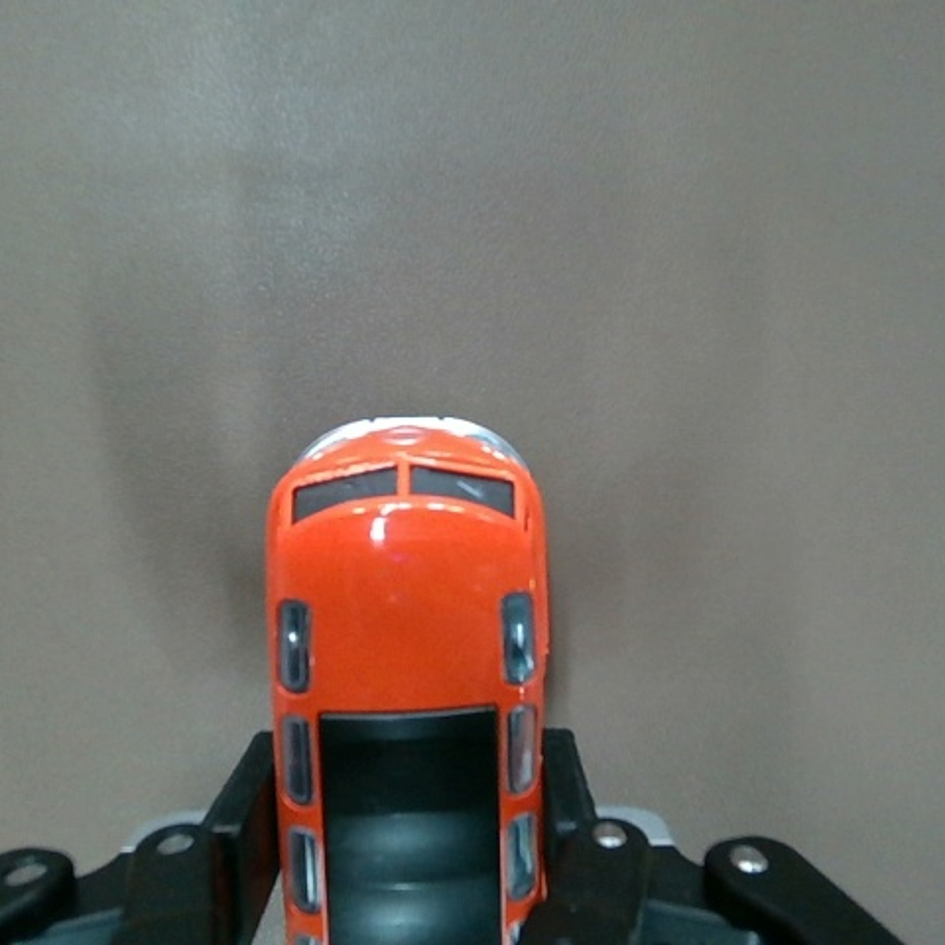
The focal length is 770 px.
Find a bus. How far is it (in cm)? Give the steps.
Pixel: (406, 566)
Edge pixels: (272, 681), (544, 681)
Size in the image = 544 − 272 = 272 px
Real size ≈ 4.2 cm
Depth = focal length × real size ÷ size in the image = 770 × 4.2 ÷ 272 = 11.9 cm
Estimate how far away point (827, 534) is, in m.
0.17
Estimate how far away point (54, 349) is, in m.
0.16
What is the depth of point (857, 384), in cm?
17.0
